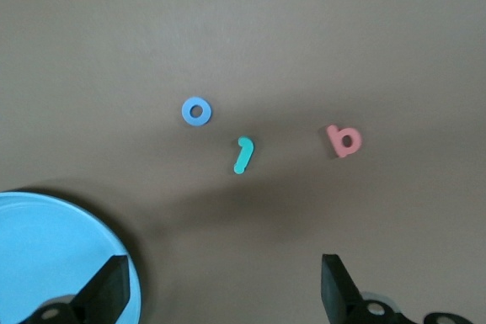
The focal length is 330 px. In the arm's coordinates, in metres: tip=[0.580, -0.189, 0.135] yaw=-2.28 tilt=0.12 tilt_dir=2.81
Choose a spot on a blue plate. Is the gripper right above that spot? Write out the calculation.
Blue plate: at (34, 252)
Spot straight below the gripper: (228, 176)
Gap right in the picture: about -0.182 m
Gap up in the picture: about -0.065 m
Picture right, in the arm's axes = (cos(yaw), sin(yaw)) = (cos(-2.28), sin(-2.28)) = (-0.651, -0.759)
Picture up, in the arm's axes = (-sin(yaw), cos(yaw)) = (0.759, -0.651)
Move = gap right * picture right + gap up * picture up = -0.182 * (-0.651, -0.759) + (-0.065) * (0.759, -0.651) = (0.069, 0.180) m
Goal = tip + move = (0.580, -0.189) + (0.069, 0.180) = (0.649, -0.009) m
Length of the move = sqrt(0.069^2 + 0.180^2) = 0.193 m
Lined up (within 0.02 m)? 0.193 >= 0.02, so no
